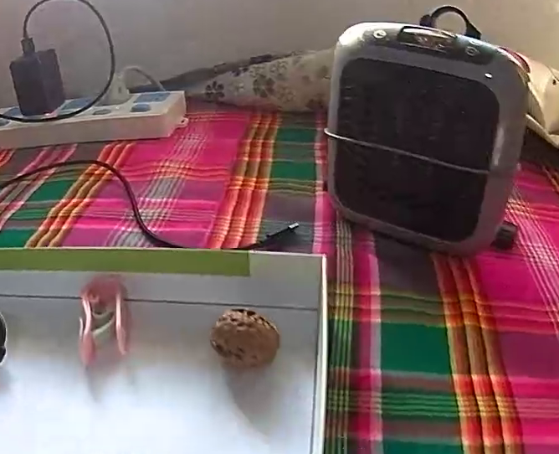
Tell me how far it is between the spot at (76, 294) and the spot at (394, 119). Report lengths in centimetres. Round it. Say it as you would aloud. Twenty-one centimetres
which is nearer, the spot at (386, 425) or the spot at (394, 119) The spot at (386, 425)
I'm trying to figure out how much farther back the spot at (205, 87) is than the spot at (87, 362). Any idea? Report lengths in centimetres. Round it. Say it as you would aloud. Thirty-two centimetres
